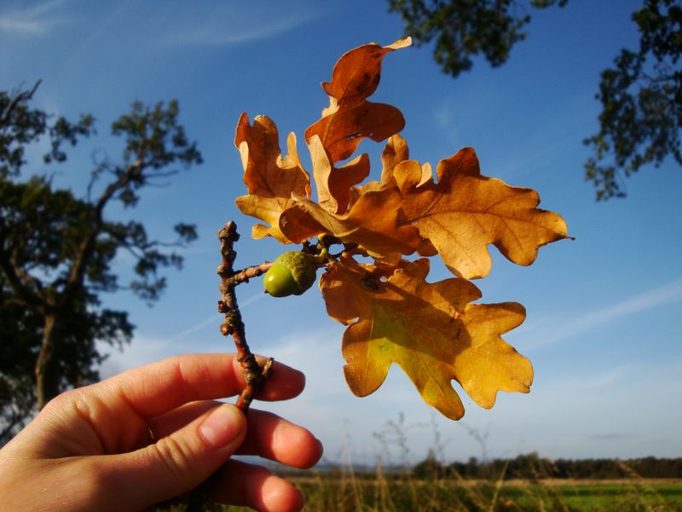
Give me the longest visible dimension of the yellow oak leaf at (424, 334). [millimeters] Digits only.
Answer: 79
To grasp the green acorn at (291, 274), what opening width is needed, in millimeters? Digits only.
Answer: 15
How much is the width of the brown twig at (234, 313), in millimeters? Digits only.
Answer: 6
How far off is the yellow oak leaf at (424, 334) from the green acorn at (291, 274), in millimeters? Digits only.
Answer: 51
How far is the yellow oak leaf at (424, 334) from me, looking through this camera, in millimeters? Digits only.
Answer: 266
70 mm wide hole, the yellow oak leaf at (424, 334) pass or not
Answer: yes
